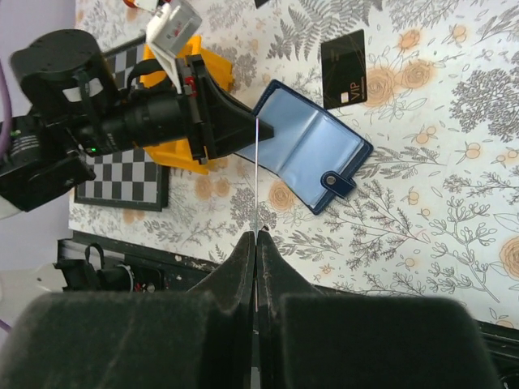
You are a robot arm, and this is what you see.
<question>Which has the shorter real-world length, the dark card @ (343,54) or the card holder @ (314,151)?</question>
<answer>The dark card.</answer>
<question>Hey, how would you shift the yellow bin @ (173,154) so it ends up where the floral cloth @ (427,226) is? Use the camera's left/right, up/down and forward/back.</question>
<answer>Right 0.30 m, down 0.10 m, back 0.17 m.</answer>
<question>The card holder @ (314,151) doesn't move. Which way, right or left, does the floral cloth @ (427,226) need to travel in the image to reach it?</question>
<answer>Left.</answer>
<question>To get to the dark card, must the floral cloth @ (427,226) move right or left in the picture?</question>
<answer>Left.</answer>
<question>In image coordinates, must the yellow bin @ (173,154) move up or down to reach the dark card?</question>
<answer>Up.</answer>
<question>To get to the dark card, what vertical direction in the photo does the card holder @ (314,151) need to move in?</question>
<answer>Up.</answer>
